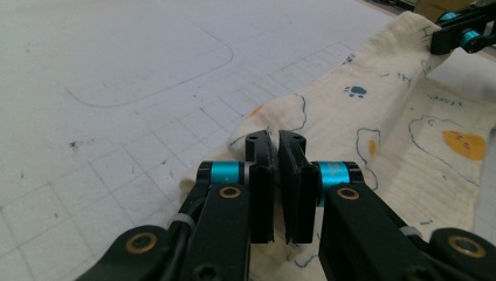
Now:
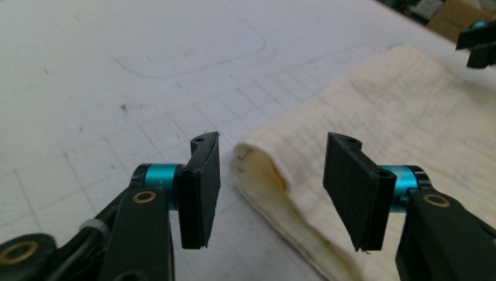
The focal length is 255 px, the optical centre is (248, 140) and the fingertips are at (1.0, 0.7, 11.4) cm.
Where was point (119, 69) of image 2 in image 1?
[71, 102]
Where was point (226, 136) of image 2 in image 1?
[186, 164]
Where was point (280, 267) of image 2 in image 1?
out of view
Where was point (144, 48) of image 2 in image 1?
[100, 75]
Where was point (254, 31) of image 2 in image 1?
[221, 42]
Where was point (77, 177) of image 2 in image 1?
[13, 234]
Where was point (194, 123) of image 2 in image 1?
[152, 153]
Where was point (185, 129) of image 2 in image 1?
[141, 161]
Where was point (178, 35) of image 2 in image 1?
[138, 57]
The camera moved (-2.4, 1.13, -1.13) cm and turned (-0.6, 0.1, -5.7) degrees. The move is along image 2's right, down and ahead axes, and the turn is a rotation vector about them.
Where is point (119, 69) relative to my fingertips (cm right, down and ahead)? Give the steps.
In image 1: (71, 102)
Lens distortion: small
Without the rotation = (71, 102) rotated by (0.6, -0.1, 5.7) degrees = (75, 82)
Disparity in x = 75 - 119 = -44 px
Pixels from centre = 75 - 248 = -173 px
Depth = (focal length * move right - pixels from centre * move ahead) / disparity = (255 * (-2.4) - (-173) * (-1.13)) / (-44) = (-612 - 195.49) / (-44) = -807.49 / (-44) = 18.4 cm
Right of the camera = (x - centre x) * depth / focal length = (119 - 248) * 18.4 / 255 = -9.3 cm
Down from the camera = (y - centre y) * depth / focal length = (69 - 140) * 18.4 / 255 = -5.1 cm
Offset = (right, down, depth) - fingertips = (-9.3, -5.1, 18.4) - (1.0, 0.7, 11.4) = (-10.3, -5.8, 7.0) cm
Between the fingers? no
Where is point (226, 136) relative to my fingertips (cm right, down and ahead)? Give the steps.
In image 1: (186, 164)
Lens distortion: small
Without the rotation = (186, 164) rotated by (0.6, -0.1, 5.7) degrees = (184, 155)
Disparity in x = 184 - 226 = -42 px
Pixels from centre = 184 - 248 = -64 px
Depth = (focal length * move right - pixels from centre * move ahead) / disparity = (255 * (-2.4) - (-64) * (-1.13)) / (-42) = (-612 - 72.32) / (-42) = -684.32 / (-42) = 16.3 cm
Right of the camera = (x - centre x) * depth / focal length = (226 - 248) * 16.3 / 255 = -1.4 cm
Down from the camera = (y - centre y) * depth / focal length = (136 - 140) * 16.3 / 255 = -0.3 cm
Offset = (right, down, depth) - fingertips = (-1.4, -0.3, 16.3) - (1.0, 0.7, 11.4) = (-2.4, -1.0, 4.9) cm
Between the fingers? no
